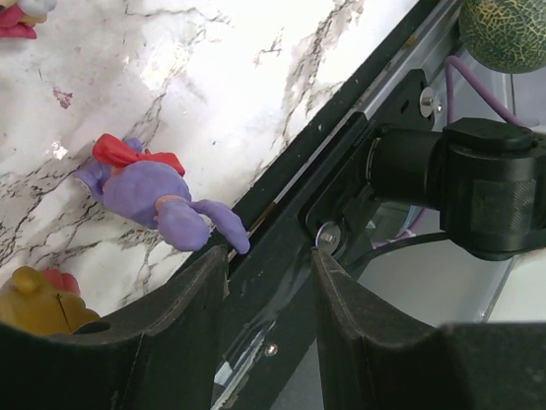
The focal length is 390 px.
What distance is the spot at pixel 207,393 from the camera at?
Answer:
~10.8 cm.
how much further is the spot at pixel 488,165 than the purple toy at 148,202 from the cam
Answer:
~7.7 cm.
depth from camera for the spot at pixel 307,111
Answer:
~27.7 cm.
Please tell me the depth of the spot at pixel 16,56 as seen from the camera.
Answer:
~15.7 cm.
